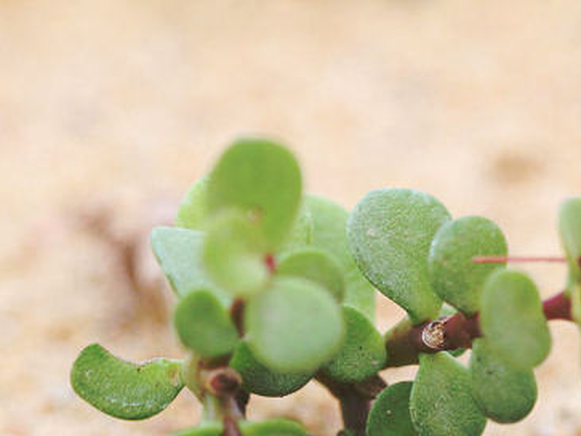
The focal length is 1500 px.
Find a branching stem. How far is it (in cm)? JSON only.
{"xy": [452, 332], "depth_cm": 13.9}
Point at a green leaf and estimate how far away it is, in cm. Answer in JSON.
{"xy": [397, 246], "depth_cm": 14.4}
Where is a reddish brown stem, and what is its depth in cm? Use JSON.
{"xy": [516, 258], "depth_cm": 13.2}
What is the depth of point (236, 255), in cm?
12.5
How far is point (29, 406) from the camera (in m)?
0.214
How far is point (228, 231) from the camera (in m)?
0.125
